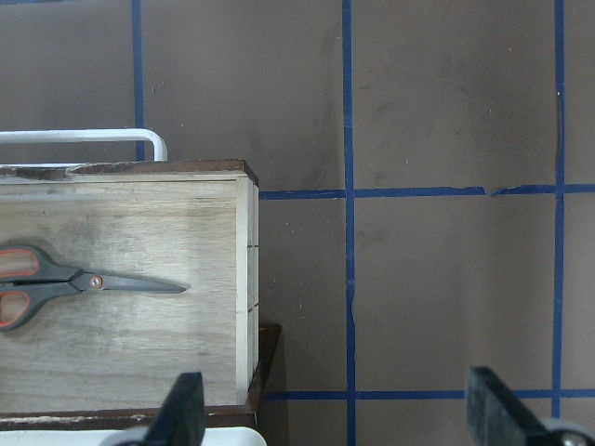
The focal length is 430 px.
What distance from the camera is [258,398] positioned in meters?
0.322

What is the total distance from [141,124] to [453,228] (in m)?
0.382

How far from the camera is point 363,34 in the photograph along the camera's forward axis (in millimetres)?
490

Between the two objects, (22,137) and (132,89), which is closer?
(22,137)

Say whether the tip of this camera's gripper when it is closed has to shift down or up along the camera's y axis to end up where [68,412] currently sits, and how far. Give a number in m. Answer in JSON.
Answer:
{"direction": "down", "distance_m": 0.080}

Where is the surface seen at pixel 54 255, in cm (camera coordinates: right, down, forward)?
(-22.6, 2.9, 39.8)

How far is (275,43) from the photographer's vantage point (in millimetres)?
494

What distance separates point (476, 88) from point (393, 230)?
185mm

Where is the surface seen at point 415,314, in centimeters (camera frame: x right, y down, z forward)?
(13.6, 10.5, 50.4)

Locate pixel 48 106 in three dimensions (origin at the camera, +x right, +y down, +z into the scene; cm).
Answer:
(-29.6, -14.0, 51.0)

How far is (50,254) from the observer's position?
39.9cm

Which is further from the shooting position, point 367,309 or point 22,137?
point 367,309

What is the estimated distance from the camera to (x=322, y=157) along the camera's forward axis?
49.9 cm

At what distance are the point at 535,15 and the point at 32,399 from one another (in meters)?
0.649

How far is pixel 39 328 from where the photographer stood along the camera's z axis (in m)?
0.395

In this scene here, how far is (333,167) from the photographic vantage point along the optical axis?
499mm

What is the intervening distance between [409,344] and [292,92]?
0.323 metres

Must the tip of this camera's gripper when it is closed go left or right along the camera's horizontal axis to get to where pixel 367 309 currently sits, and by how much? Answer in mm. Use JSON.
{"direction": "right", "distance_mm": 68}

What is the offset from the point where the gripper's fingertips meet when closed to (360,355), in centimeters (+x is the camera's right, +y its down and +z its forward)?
(6.0, 9.7, 34.8)

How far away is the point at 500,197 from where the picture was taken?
49.3 cm

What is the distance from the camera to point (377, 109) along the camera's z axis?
1.619 ft

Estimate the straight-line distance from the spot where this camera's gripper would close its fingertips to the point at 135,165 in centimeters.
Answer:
24.3

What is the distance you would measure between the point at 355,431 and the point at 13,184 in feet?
1.452

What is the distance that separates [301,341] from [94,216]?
0.266m
